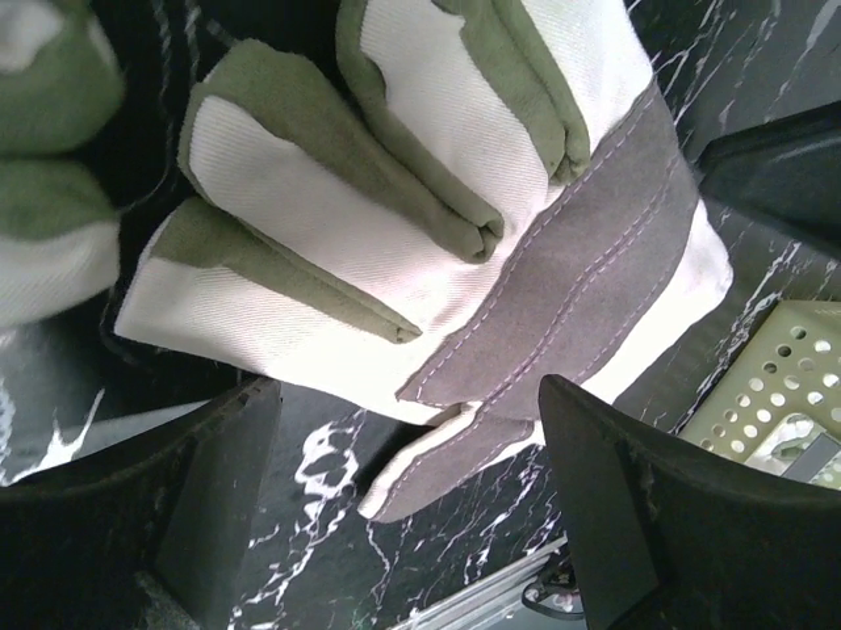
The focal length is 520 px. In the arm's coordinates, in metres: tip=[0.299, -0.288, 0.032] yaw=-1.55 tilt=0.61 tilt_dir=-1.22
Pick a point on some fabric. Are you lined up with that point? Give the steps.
Fabric: at (62, 88)
Where the gripper would land if lowered vertically: (393, 367)
Error right in the image ~ -0.055 m
Error up in the image ~ 0.087 m
Image right, in the arm's axes = (cos(yaw), sin(yaw)) = (cos(-1.55), sin(-1.55)) = (0.021, -1.000)
Image up, in the arm's axes = (-sin(yaw), cos(yaw)) = (1.000, 0.021)
Move = error right * image right + error up * image up = -0.055 * (0.021, -1.000) + 0.087 * (1.000, 0.021) = (0.086, 0.057) m
Target = tip + move = (0.299, -0.288) + (0.086, 0.057) = (0.385, -0.231) m
Length of the move = sqrt(0.086**2 + 0.057**2) = 0.103 m
Lined up (within 0.02 m)? 0.103 >= 0.02, so no
